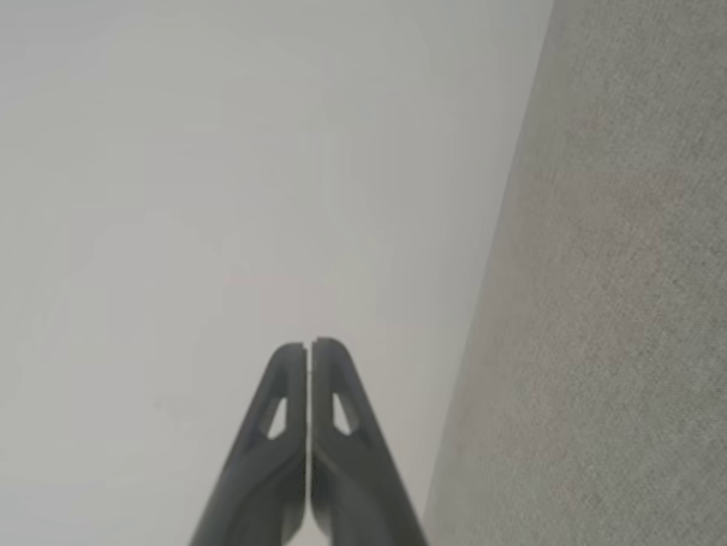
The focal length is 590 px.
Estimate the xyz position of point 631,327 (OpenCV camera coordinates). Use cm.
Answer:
(10.6, 2.2, 24.9)

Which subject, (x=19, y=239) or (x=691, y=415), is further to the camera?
(x=19, y=239)

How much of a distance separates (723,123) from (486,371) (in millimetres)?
272

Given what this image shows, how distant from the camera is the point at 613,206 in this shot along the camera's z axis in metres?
0.267

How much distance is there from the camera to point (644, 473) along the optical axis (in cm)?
23.9

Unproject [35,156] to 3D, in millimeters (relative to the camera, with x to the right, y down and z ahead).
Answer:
(-300, -106, 510)

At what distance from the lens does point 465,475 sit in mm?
490

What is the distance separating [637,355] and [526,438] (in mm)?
126

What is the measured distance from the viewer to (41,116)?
495 mm

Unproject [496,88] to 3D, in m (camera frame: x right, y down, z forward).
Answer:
(0.125, -0.174, 0.567)

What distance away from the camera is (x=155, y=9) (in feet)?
1.547

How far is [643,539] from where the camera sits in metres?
0.239

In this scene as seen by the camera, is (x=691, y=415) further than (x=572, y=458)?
No

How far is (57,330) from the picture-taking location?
59.3cm

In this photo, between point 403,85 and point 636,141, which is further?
point 403,85

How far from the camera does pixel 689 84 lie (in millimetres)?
217

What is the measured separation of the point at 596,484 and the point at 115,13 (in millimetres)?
477

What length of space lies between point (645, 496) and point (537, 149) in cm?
19.8

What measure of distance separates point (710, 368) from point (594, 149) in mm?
121

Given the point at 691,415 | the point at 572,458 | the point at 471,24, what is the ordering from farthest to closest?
the point at 471,24 → the point at 572,458 → the point at 691,415

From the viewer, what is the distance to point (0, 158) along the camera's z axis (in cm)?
51.0

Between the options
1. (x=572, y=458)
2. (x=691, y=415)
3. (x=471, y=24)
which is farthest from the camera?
(x=471, y=24)

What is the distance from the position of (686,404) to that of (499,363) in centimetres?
20.0
